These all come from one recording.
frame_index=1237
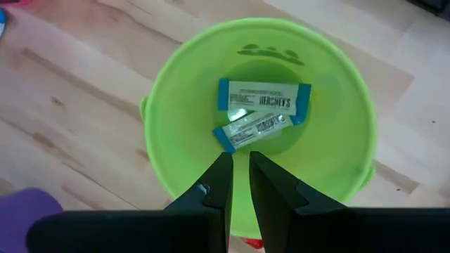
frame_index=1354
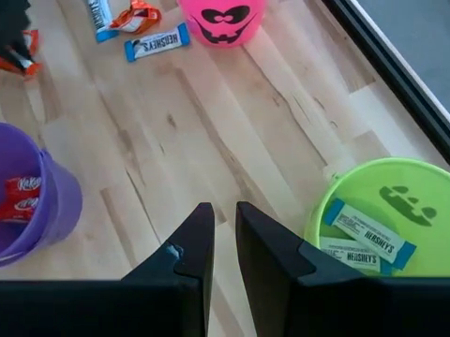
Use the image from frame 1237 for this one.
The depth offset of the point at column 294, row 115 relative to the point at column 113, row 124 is -7.2 centimetres.
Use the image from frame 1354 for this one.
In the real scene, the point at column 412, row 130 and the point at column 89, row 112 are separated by 43.0 centimetres, point to point.
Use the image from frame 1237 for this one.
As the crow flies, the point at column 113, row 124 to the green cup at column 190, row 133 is 14.1 centimetres.
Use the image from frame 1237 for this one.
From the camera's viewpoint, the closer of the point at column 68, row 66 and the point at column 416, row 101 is the point at column 416, row 101.
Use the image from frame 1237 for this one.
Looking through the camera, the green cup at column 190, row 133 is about 21.9 centimetres away.
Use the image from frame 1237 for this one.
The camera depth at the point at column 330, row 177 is 16.1 centimetres.
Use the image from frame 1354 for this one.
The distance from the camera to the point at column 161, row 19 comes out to 45.1 centimetres.
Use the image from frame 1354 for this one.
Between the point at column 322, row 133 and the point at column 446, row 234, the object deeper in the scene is the point at column 322, row 133.
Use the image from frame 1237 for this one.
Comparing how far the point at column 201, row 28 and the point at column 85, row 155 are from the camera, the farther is the point at column 85, row 155.
